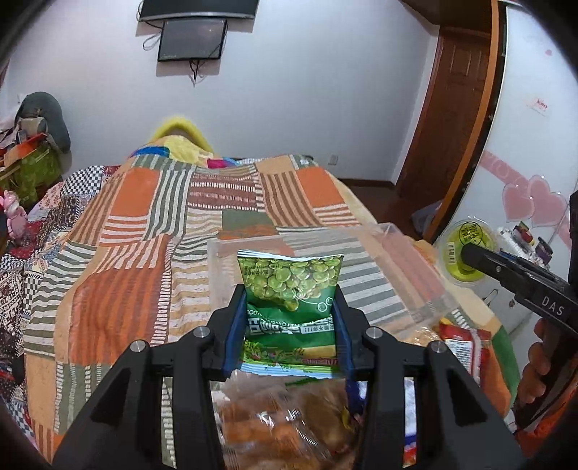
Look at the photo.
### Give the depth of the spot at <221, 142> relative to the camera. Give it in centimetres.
Looks like 139.5 cm.

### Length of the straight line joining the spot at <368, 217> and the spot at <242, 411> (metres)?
It's about 0.550 m.

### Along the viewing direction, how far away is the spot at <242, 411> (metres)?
Maybe 0.123 m.

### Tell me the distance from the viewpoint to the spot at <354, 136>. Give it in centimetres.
I'd say 173.9 cm.

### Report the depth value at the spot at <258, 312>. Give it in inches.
Depth: 3.9 in.

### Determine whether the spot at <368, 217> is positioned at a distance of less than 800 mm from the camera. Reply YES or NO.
YES.

